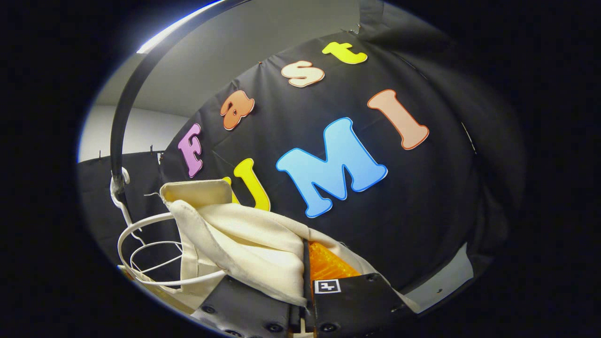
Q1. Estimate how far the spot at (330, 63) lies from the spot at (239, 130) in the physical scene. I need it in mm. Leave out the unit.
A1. 624

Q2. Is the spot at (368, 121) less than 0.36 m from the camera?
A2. no

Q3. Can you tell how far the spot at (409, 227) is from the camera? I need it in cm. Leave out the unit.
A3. 49.0

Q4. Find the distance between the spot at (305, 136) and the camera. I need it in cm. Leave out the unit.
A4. 59.4

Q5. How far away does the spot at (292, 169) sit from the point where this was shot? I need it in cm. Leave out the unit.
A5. 59.9

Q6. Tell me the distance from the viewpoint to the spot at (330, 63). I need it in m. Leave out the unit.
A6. 0.575

